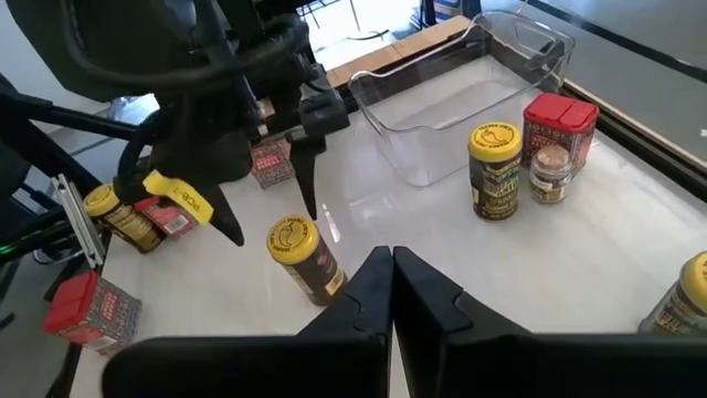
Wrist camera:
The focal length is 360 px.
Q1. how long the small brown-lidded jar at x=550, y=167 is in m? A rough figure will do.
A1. Probably 0.06 metres.

